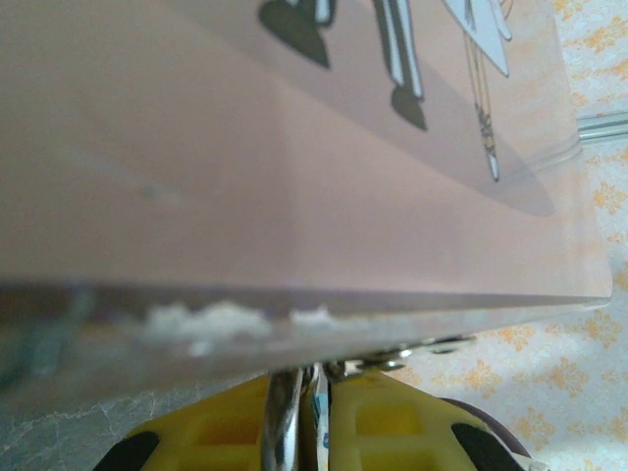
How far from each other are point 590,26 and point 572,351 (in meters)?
0.47

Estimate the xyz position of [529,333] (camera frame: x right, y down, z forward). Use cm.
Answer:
(35.8, 15.7, 62.3)

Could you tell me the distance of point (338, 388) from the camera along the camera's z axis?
0.248ft

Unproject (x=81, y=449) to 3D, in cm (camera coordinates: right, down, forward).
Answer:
(-8.3, 7.8, 13.9)

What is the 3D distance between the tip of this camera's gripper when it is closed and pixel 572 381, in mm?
666

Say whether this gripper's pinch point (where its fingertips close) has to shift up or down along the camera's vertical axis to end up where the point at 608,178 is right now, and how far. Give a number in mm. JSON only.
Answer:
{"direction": "up", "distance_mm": 135}

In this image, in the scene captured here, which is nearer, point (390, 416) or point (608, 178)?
point (390, 416)

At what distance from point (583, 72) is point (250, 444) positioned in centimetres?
71.4

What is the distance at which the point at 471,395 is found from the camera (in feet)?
2.02

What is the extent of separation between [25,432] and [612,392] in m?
0.73

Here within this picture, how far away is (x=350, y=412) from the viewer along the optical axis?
0.07 metres

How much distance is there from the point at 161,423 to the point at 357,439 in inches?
1.28

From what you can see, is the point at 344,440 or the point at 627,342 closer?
the point at 344,440

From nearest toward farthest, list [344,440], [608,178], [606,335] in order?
[344,440] < [606,335] < [608,178]

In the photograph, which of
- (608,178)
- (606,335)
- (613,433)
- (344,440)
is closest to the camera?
(344,440)

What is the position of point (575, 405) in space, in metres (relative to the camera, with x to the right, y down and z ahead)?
(0.403, 0.256, 0.578)

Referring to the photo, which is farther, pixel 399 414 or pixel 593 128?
pixel 593 128

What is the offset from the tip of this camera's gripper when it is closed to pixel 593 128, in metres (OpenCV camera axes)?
(0.495, -0.224, 0.575)

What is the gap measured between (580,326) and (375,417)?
68.9cm

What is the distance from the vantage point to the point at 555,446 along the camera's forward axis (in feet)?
1.87

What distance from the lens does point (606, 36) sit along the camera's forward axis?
509 millimetres

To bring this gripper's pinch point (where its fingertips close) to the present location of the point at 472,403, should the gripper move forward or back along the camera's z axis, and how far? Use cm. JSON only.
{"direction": "forward", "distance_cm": 51.9}

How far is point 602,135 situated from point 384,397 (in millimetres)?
806

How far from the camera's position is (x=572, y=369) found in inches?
23.32

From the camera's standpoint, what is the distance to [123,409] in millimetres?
160

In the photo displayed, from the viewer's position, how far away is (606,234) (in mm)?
636

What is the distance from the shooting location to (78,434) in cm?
13.8
